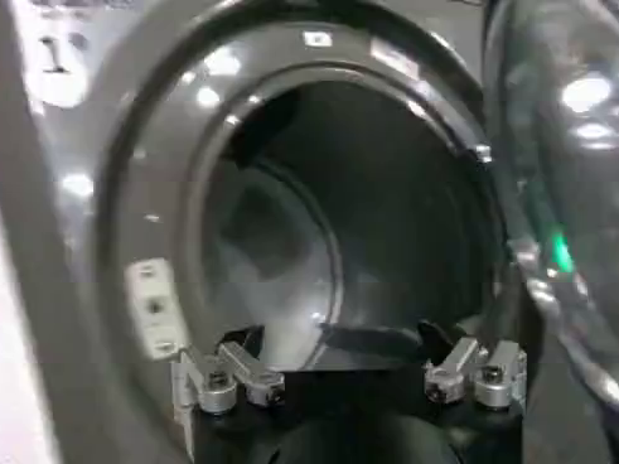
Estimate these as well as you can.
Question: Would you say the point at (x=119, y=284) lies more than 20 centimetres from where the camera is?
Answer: yes

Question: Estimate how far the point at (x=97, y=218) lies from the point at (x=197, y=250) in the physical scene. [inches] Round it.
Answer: Around 3 inches, point to point.

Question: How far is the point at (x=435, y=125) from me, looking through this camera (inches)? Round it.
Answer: It's roughly 21 inches from the lens.

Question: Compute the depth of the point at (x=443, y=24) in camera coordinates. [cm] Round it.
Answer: 60 centimetres or so.

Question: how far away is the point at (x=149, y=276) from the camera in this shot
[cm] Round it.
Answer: The camera is 35 centimetres from the point at (x=149, y=276).

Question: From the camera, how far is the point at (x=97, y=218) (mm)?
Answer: Its depth is about 349 millimetres.

